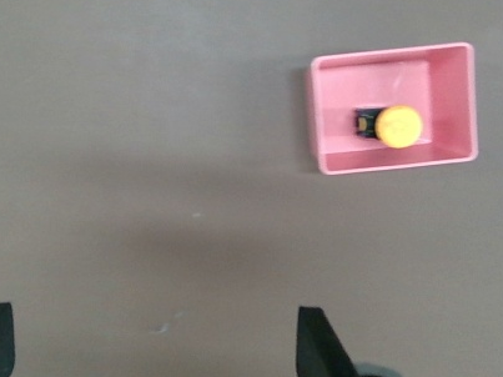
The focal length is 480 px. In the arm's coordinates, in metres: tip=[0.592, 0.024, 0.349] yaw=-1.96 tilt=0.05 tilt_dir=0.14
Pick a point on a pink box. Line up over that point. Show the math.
Pink box: pixel (428, 78)
Going straight down, the gripper lands at: (187, 174)
Gap right in the image ≈ 0.254 m
Gap up in the image ≈ 0.101 m
Image right, in the arm's axes = (cos(yaw), sin(yaw)) = (cos(-1.96), sin(-1.96)) = (-0.379, -0.925)
Image up, in the arm's axes = (-sin(yaw), cos(yaw)) = (0.925, -0.379)
Move = gap right * image right + gap up * image up = 0.254 * (-0.379, -0.925) + 0.101 * (0.925, -0.379) = (-0.003, -0.273) m
New position = tip + move = (0.592, 0.024) + (-0.003, -0.273) = (0.589, -0.249) m
Length of the move = sqrt((-0.003)^2 + (-0.273)^2) = 0.273 m
Lined up before the move (within 0.02 m)? 0.273 >= 0.02, so no
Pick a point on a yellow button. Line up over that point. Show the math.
Yellow button: pixel (397, 127)
Going straight down, the gripper lands at: (187, 174)
Gap right in the image ≈ 0.190 m
Gap up in the image ≈ 0.053 m
Image right, in the arm's axes = (cos(yaw), sin(yaw)) = (cos(-1.96), sin(-1.96)) = (-0.379, -0.925)
Image up, in the arm's axes = (-sin(yaw), cos(yaw)) = (0.925, -0.379)
Move = gap right * image right + gap up * image up = 0.190 * (-0.379, -0.925) + 0.053 * (0.925, -0.379) = (-0.023, -0.196) m
New position = tip + move = (0.592, 0.024) + (-0.023, -0.196) = (0.569, -0.172) m
Length of the move = sqrt((-0.023)^2 + (-0.196)^2) = 0.197 m
Lined up before the move (within 0.02 m)? 0.197 >= 0.02, so no
